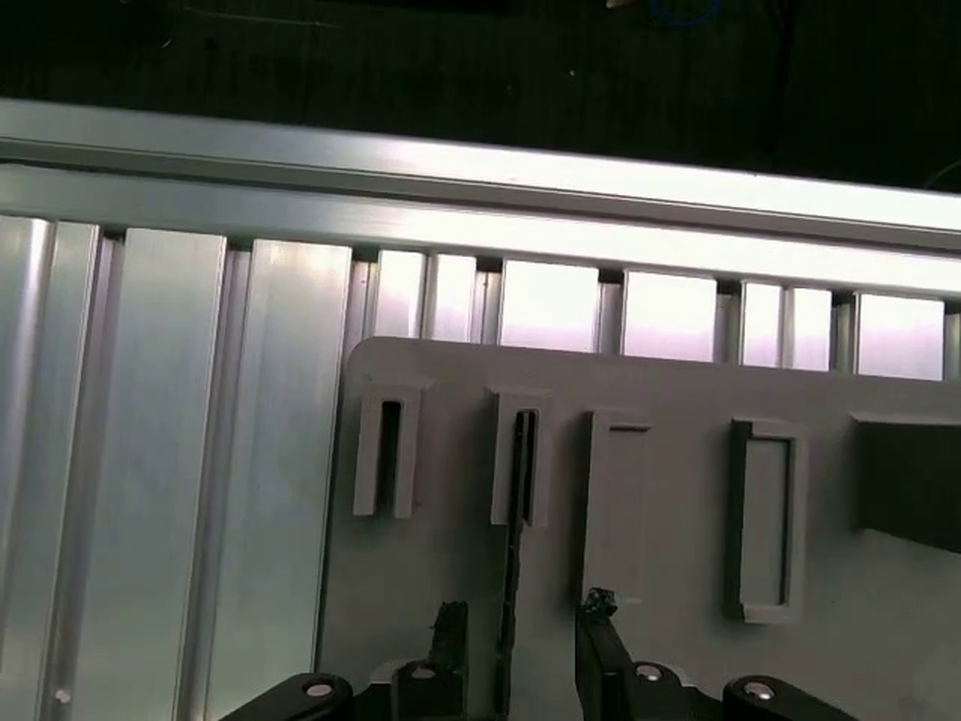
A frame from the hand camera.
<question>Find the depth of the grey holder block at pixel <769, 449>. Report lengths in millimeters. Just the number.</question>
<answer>176</answer>
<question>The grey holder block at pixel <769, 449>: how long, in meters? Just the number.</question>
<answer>0.058</answer>
